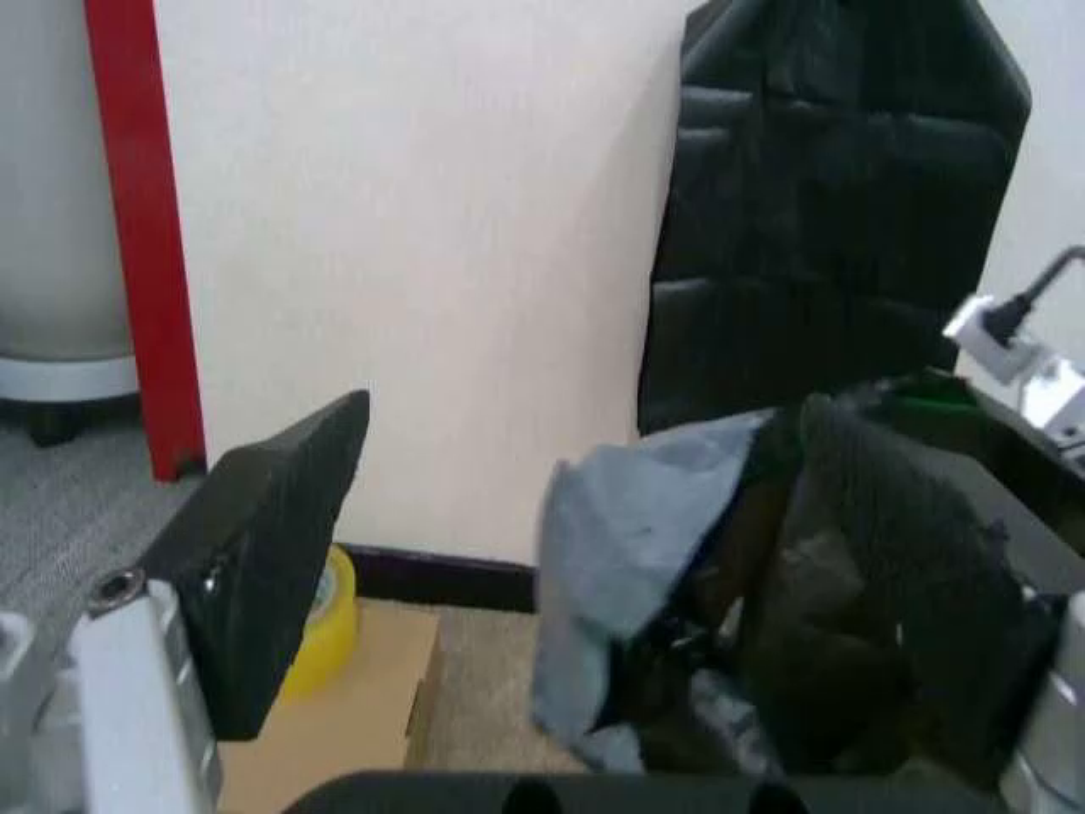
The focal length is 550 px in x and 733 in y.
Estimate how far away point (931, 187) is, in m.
0.465
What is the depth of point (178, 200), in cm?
53.5
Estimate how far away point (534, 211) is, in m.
0.519
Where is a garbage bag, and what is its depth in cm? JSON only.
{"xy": [850, 139], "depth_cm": 46.2}
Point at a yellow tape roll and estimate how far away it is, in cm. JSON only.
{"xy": [329, 636], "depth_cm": 49.4}
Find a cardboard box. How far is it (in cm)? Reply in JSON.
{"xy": [367, 721], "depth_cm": 47.0}
